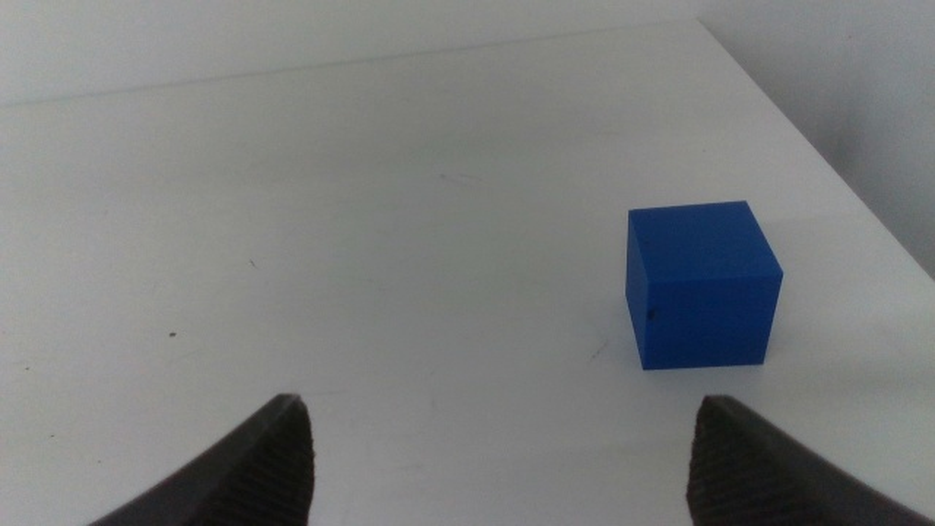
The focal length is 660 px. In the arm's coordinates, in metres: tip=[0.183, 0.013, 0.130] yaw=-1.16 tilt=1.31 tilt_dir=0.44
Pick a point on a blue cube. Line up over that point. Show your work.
Blue cube: pixel (703, 265)
Going straight down, the gripper lands: below the image
Gap right in the image ≈ 0.078 m
Gap up in the image ≈ 0.135 m
Image right, in the arm's axes = (cos(yaw), sin(yaw)) = (cos(-1.16), sin(-1.16)) = (0.399, -0.917)
Image up, in the arm's axes = (-sin(yaw), cos(yaw)) = (0.917, 0.399)
Move = gap right × image right + gap up × image up = 0.078 × (0.399, -0.917) + 0.135 × (0.917, 0.399) = (0.155, -0.018) m
Goal = tip + move = (0.183, 0.013) + (0.155, -0.018) = (0.338, -0.005) m
Length of the move = √(0.155² + (-0.018)²) = 0.156 m
Already lined up (within 0.02 m)? 0.156 ≥ 0.02, so no
